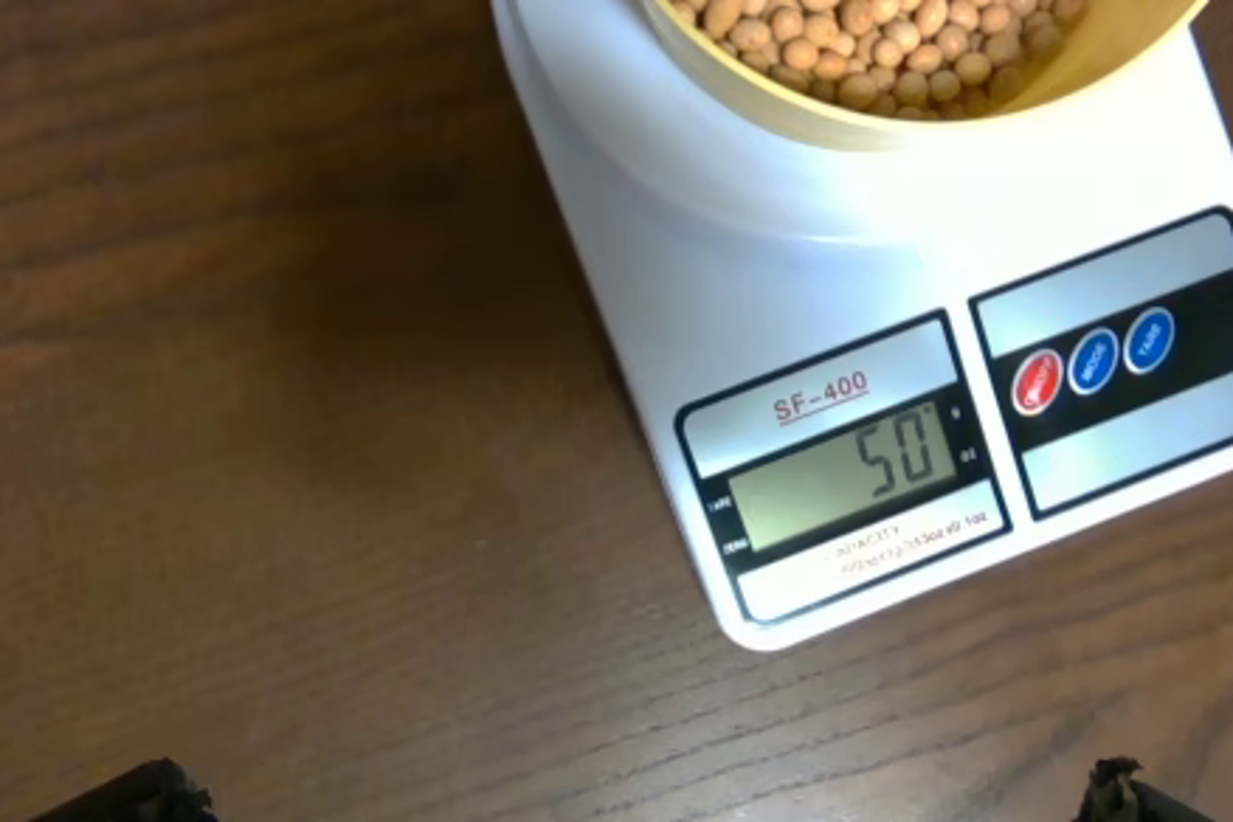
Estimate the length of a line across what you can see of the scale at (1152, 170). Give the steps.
Actual size ≈ 15.1 cm
Edges: (609, 335), (1216, 109)
Size in the image = √((1216 - 609)² + (335 - 109)²) = 648 px
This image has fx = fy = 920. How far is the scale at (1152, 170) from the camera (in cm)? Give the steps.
Depth = focal length × actual size / size in the image = 920 × 15.1 / 648 = 21.4 cm
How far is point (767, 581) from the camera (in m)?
0.214
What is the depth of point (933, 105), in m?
0.179
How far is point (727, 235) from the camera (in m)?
0.204
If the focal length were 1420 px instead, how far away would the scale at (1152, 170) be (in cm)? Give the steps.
Depth = focal length × actual size / size in the image = 1420 × 15.1 / 648 = 33.1 cm
